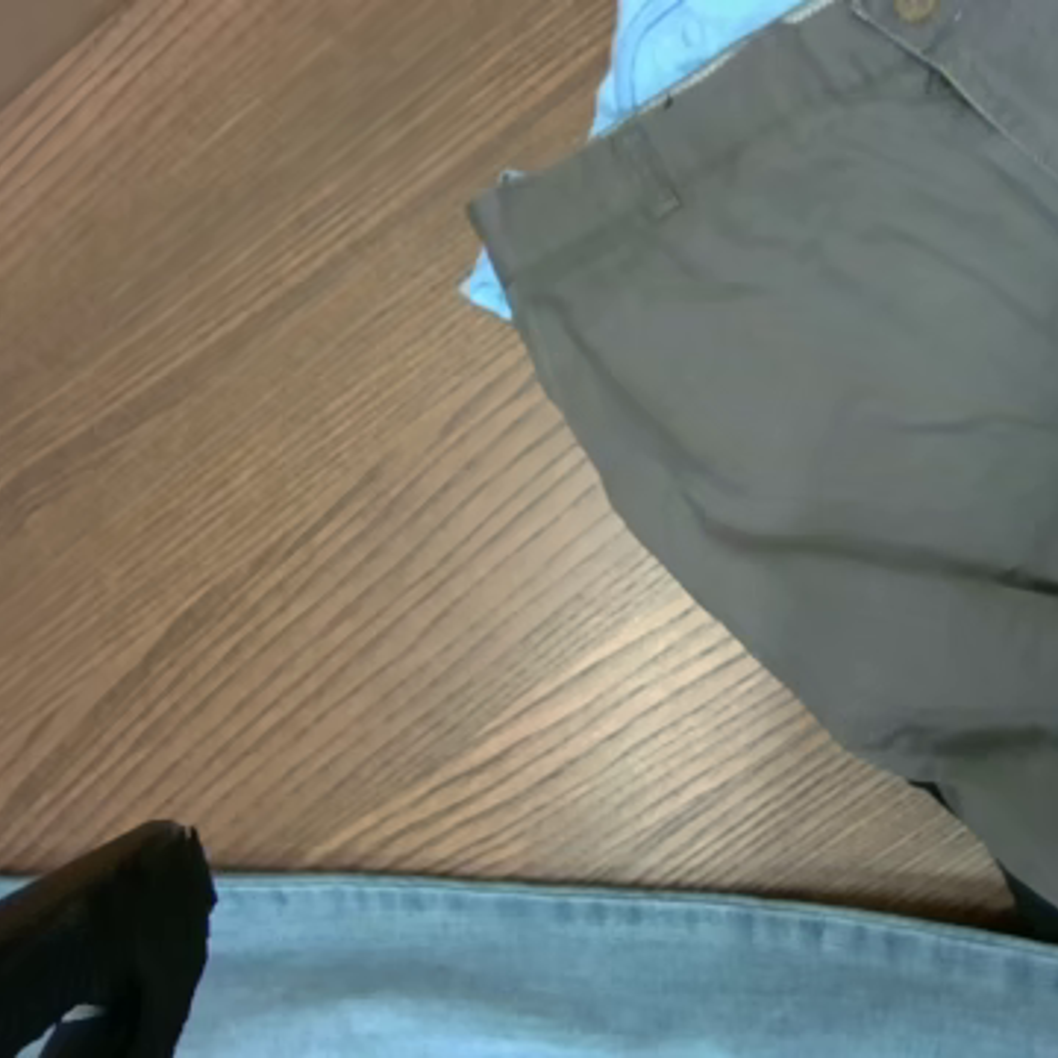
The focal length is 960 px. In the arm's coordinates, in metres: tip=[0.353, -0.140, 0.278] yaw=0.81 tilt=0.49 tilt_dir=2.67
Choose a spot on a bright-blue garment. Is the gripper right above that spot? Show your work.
Bright-blue garment: at (662, 45)
Going straight down, the gripper lands at: (756, 651)
Gap right in the image ≈ -0.038 m
Gap up in the image ≈ 0.236 m
Image right, in the arm's axes = (cos(yaw), sin(yaw)) = (cos(0.81), sin(0.81)) = (0.689, 0.724)
Image up, in the arm's axes = (-sin(yaw), cos(yaw)) = (-0.724, 0.689)
Move = gap right · image right + gap up · image up = -0.038 · (0.689, 0.724) + 0.236 · (-0.724, 0.689) = (-0.197, 0.135) m
New position = tip + move = (0.353, -0.140) + (-0.197, 0.135) = (0.156, -0.005) m
Length of the move = √((-0.197)² + 0.135²) = 0.239 m
Lined up (within 0.02 m)? 0.239 ≥ 0.02, so no
